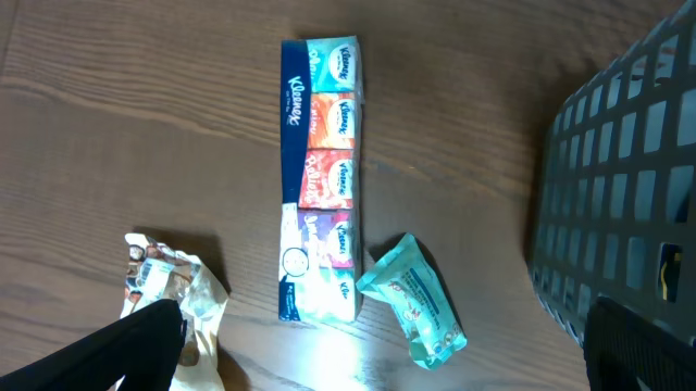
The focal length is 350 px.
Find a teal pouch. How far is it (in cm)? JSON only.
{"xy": [399, 282], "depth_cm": 32.8}
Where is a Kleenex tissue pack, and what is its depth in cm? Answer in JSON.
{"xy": [320, 75], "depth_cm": 32.8}
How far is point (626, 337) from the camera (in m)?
0.073
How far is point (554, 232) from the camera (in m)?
0.303
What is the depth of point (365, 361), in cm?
38.1
